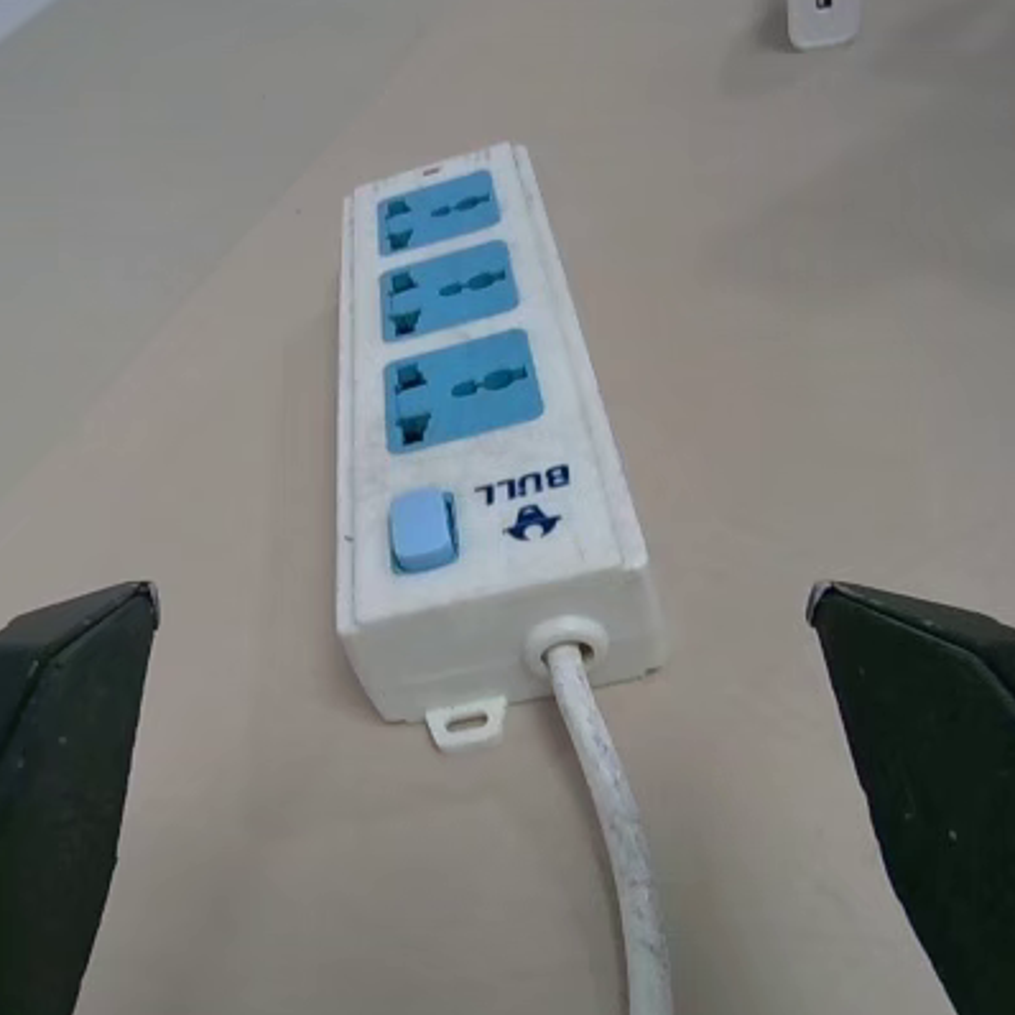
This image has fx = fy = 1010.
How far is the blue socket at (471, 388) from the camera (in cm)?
21.0
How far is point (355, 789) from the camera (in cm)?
19.8
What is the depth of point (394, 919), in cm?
17.7
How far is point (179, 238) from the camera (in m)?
0.38
